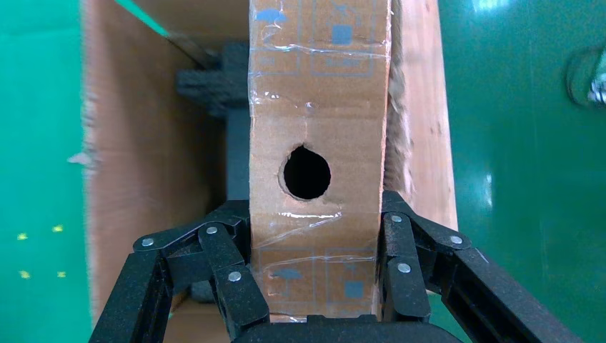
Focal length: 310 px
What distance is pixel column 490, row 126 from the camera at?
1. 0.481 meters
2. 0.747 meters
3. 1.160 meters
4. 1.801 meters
1
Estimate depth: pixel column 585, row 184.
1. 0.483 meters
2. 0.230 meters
1
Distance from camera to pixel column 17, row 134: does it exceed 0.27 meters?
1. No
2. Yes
2
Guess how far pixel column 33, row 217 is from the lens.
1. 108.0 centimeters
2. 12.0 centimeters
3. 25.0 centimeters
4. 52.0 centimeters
4
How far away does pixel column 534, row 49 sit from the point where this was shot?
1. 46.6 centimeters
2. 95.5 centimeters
1
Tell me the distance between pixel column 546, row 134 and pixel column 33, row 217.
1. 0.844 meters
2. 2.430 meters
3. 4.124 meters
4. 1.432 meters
1
